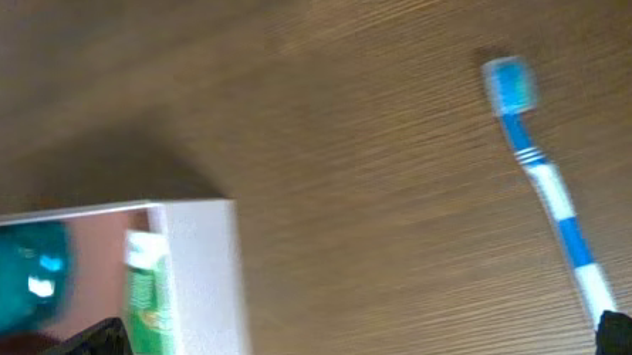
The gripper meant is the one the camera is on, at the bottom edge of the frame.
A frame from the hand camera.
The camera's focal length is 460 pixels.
What two moves in the plane normal to the approach direction would put the TCP in line with the blue-and-white toothbrush?
A. 10.0 cm left / 0.6 cm up B. 10.0 cm right / 0.6 cm up
B
How deep is the blue-and-white toothbrush relative to the fingertips, in the gripper's pointing direction?
A. 22.8 cm B. 12.8 cm
A
